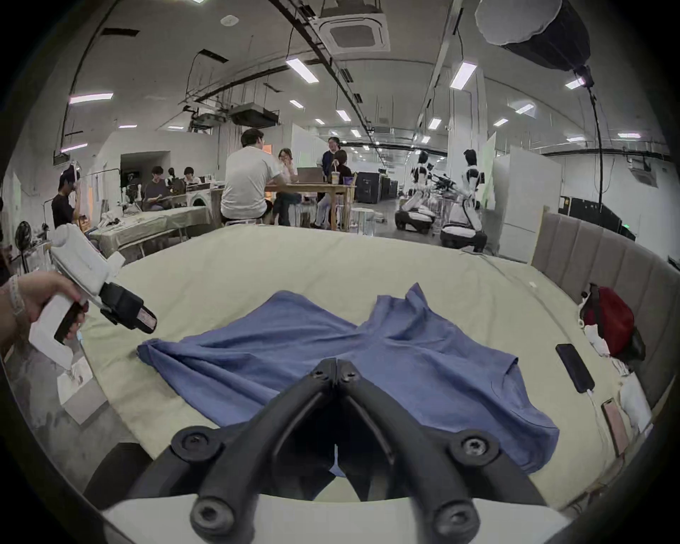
Between the surface at (x=322, y=179) and the surface at (x=310, y=121), the more distant from the lens is the surface at (x=310, y=121).
Between the surface at (x=269, y=177) and the surface at (x=227, y=153), the more distant from the lens is the surface at (x=227, y=153).
Between the surface at (x=237, y=142) and the surface at (x=460, y=180), the more distant from the lens is the surface at (x=237, y=142).
In this image, the depth of the surface at (x=504, y=175) is roughly 2.18 m.
The real-world distance between the surface at (x=237, y=142) and the surface at (x=269, y=177) is approximately 6.87 m.
